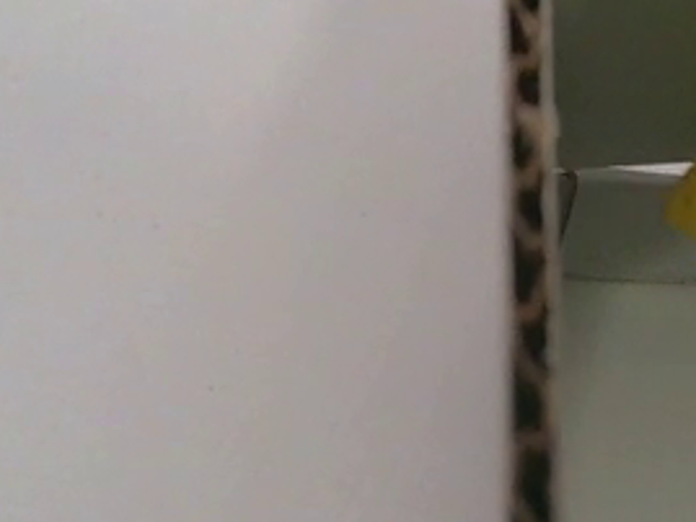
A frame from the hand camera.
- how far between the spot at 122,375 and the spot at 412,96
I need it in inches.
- 4.1 in
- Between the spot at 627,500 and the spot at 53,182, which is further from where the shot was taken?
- the spot at 53,182
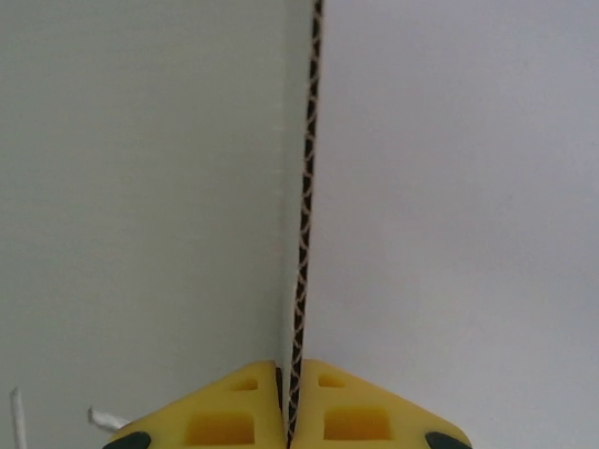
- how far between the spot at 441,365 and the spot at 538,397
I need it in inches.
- 1.8 in
